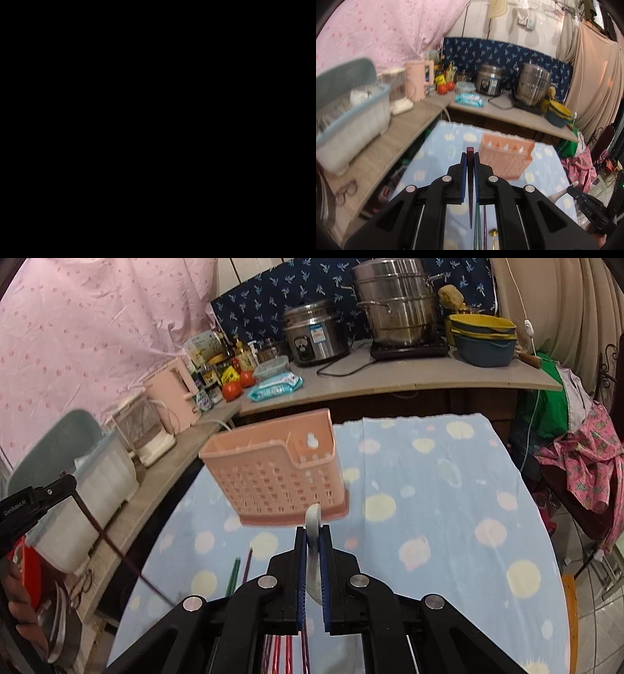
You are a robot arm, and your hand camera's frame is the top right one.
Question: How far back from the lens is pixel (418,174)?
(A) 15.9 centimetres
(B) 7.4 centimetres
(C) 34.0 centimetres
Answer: C

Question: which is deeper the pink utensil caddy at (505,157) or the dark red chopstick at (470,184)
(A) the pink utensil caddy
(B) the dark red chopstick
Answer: A

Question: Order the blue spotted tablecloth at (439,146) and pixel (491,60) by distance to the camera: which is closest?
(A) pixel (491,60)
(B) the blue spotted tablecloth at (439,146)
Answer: B

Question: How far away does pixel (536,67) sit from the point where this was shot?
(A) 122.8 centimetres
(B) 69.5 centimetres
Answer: B

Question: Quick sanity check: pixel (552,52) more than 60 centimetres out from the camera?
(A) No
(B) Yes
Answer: B

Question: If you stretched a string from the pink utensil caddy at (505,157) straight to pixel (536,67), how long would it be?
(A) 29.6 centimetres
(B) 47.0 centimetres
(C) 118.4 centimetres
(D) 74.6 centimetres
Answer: D

